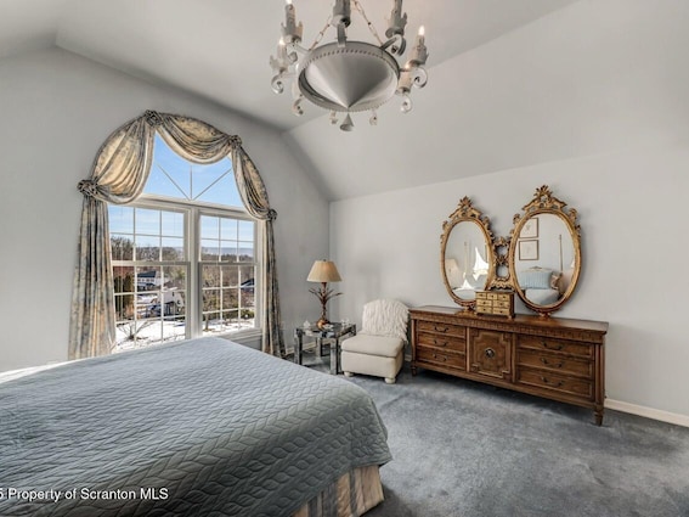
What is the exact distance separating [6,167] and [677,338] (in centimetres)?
548

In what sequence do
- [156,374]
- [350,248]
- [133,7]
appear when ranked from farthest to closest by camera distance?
[350,248], [133,7], [156,374]

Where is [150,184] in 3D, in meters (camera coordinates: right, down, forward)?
(-2.00, -0.76, 3.19)

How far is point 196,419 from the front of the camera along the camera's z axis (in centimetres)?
125

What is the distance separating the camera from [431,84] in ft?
9.71

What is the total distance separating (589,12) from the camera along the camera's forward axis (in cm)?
210

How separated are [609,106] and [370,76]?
95.6 inches

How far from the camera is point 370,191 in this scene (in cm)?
449

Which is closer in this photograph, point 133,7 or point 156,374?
point 156,374

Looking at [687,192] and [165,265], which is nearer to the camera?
[687,192]

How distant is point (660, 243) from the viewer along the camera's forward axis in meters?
2.57

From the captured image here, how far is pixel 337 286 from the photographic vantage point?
4861 mm

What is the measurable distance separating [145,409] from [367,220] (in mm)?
3650

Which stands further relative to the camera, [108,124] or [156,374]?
[108,124]

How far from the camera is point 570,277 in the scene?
294 centimetres

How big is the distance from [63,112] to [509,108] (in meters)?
3.94

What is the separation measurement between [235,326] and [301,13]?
3.28m

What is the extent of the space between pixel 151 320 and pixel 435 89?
3.72 metres

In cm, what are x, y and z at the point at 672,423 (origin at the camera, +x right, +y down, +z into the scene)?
(266, 134, 246)

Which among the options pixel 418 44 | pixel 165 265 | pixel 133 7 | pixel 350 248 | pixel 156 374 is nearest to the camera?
pixel 418 44

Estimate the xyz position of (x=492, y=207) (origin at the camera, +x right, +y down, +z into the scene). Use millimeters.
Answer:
(1677, -576, 3461)

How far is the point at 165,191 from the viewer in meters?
3.31

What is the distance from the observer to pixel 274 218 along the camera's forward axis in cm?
410
